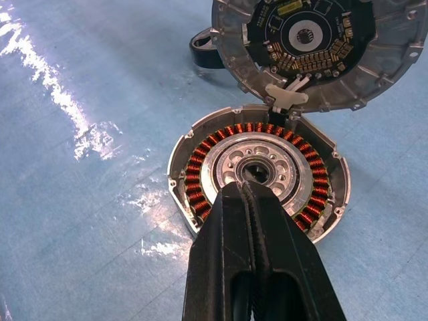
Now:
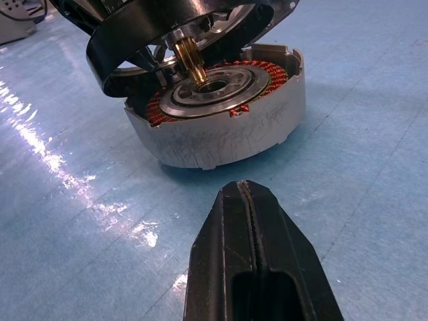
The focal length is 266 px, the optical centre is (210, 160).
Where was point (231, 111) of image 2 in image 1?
hidden
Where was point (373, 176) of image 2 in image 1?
[374, 299]
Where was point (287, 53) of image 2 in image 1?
[334, 153]
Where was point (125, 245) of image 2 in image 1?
[155, 311]
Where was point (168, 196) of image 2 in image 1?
hidden
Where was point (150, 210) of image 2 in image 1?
[177, 276]
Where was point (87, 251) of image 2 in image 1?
[120, 308]
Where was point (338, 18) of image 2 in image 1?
hidden
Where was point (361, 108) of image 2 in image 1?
[381, 210]
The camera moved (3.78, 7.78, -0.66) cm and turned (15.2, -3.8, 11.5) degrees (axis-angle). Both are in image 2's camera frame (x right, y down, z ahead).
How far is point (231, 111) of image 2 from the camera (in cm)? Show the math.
Same point in image 1: hidden, so can't triangulate
Depth ≈ 11.8 cm
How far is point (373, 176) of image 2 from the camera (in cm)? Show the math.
Same point in image 1: (374, 299)
Lens distortion: small
With the camera's turn undone = (374, 299) rotated by (-15.2, 3.8, -11.5) degrees = (474, 366)
Shift in y = 366 − 176 = 190 px
Pixels from centre = 366 − 160 = 206 px
Depth = (focal length × move down − pixels from centre × move ahead) ÷ shift = (266 × 7.78 − 206 × (-0.66)) ÷ 190 = (2069.48 − (-135.96)) ÷ 190 = 2205.44 ÷ 190 = 11.6 cm
